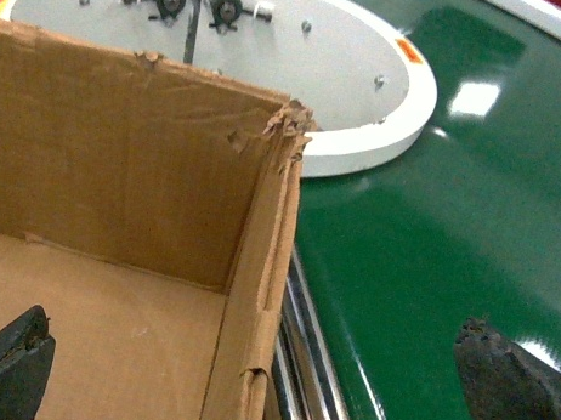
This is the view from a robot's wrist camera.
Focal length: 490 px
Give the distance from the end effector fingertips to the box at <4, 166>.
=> ~31.3 cm.
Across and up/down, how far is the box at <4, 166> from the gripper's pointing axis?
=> 16.6 cm to the left; 8.2 cm down.
